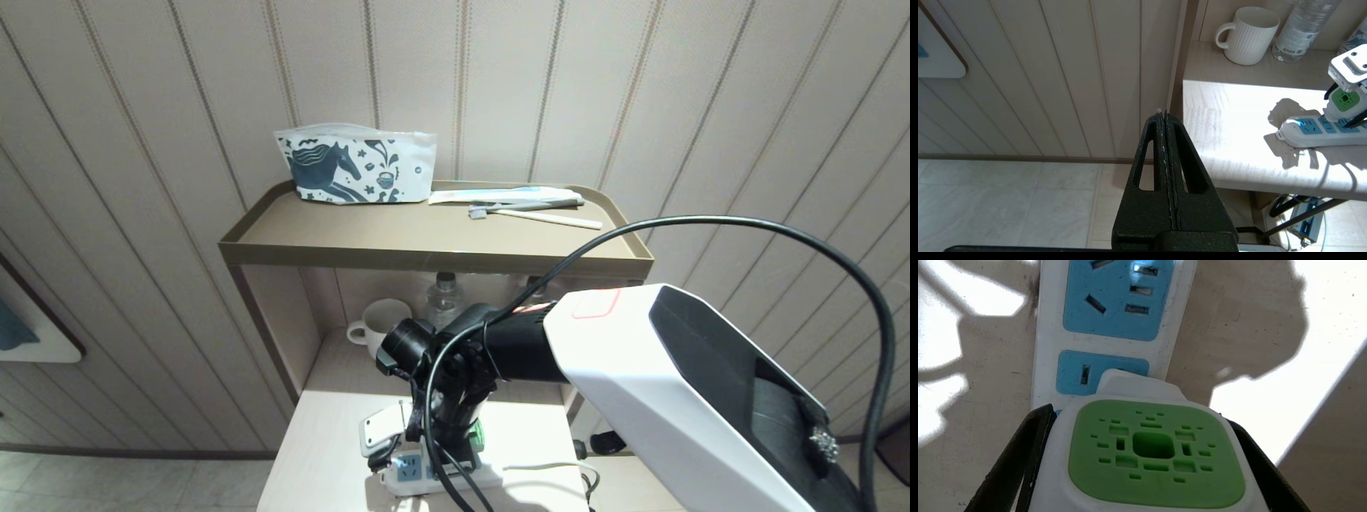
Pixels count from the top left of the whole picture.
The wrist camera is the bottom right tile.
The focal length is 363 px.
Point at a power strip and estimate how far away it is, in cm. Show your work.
Pixel: (1051, 318)
Edge pixels: (1037, 316), (1179, 325)
Span in pixels = sqrt((1179 - 1037)**2 + (325 - 316)**2) = 142 px
Physical span ~ 5.4 cm
Distance from the camera = focal length * physical span / span in pixels = 363 * 5.4 / 142 = 13.8 cm
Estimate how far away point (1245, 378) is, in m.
0.18
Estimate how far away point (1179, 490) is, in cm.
7.1
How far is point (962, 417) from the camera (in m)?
0.18
